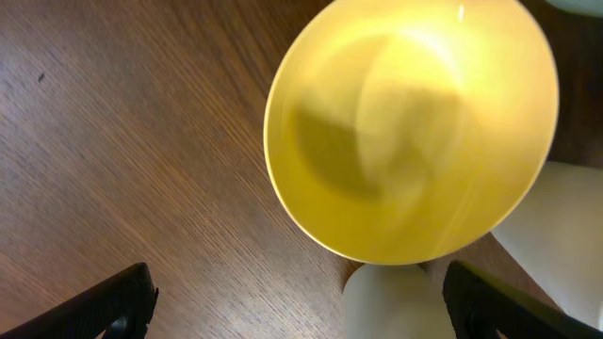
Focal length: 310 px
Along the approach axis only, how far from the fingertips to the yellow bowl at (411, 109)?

approximately 9.5 centimeters

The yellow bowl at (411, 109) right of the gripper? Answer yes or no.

yes

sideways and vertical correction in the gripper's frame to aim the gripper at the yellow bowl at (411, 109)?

6.0 centimeters to the right and 2.8 centimeters up

